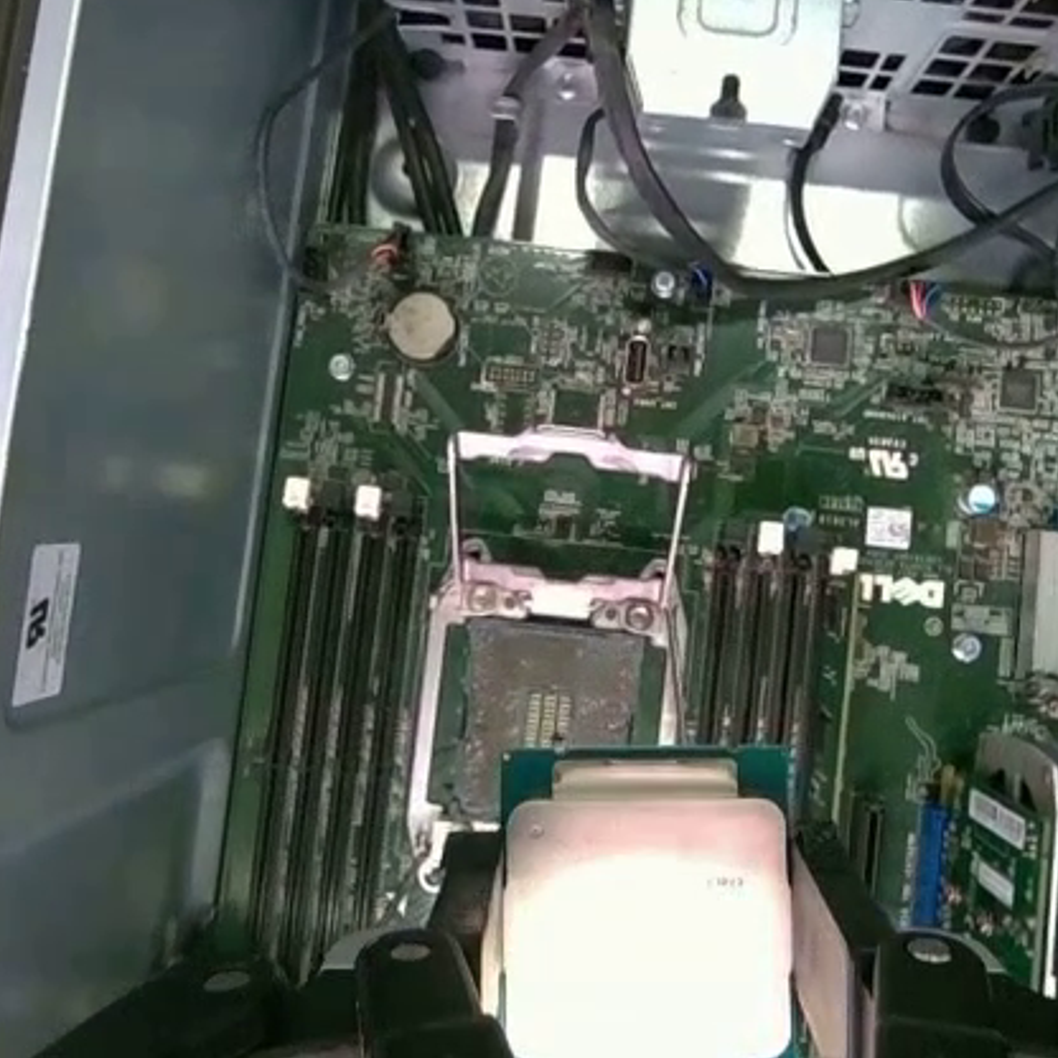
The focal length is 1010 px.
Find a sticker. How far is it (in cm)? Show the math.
Pixel: (44, 626)
Opposite edges: (35, 703), (58, 545)
Size in the image = sqrt((58 - 35)^2 + (703 - 545)^2) = 160 px
Real size: about 3.0 cm
Distance = focal length * real size / size in the image = 1010 * 3.0 / 160 = 18.9 cm
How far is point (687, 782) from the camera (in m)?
0.156
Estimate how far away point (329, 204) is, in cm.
32.6
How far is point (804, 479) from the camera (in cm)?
30.2
